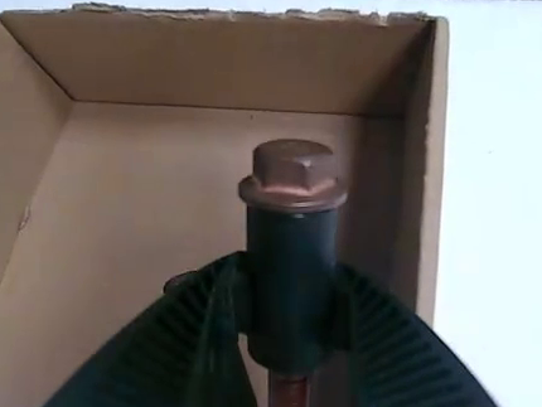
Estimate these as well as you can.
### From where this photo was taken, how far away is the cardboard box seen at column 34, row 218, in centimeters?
24.1 centimeters

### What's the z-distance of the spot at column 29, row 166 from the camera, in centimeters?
23.3 centimeters

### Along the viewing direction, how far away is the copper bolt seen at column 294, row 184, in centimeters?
11.6 centimeters

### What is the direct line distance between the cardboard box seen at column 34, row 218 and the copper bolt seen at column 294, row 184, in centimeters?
16.1 centimeters

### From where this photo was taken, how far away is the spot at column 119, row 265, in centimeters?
22.6 centimeters

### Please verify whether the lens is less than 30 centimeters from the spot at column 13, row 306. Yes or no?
yes

